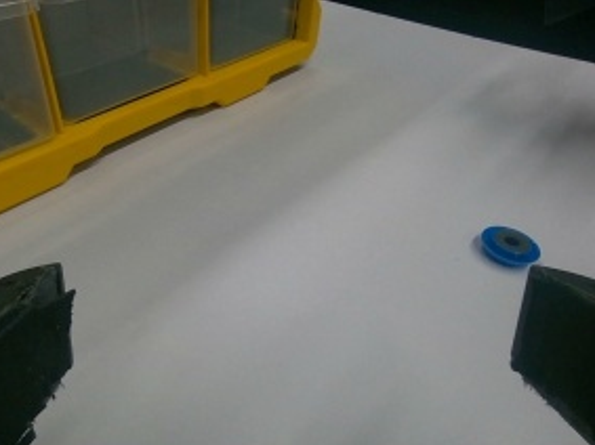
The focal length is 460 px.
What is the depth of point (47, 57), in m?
0.237
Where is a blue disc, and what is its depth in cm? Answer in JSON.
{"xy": [511, 248], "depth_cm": 23.4}
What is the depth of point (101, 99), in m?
0.281
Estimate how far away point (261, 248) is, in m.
0.238
